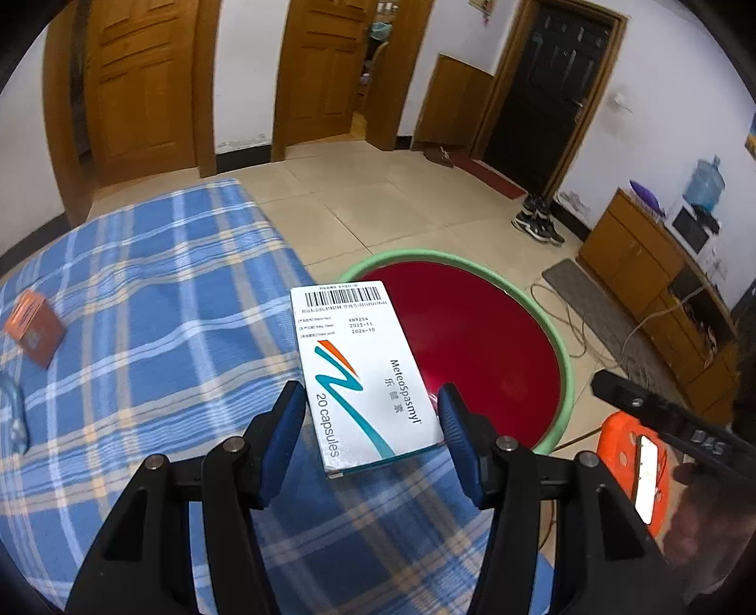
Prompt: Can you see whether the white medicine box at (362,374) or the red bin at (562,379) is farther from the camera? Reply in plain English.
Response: Given the white medicine box at (362,374) and the red bin at (562,379), the farther one from the lens is the red bin.

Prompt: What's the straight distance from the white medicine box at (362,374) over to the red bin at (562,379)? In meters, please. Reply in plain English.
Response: The segment joining the white medicine box at (362,374) and the red bin at (562,379) has a length of 0.216 meters.

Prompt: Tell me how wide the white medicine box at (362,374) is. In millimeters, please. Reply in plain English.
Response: The width across the white medicine box at (362,374) works out to 47 millimeters.

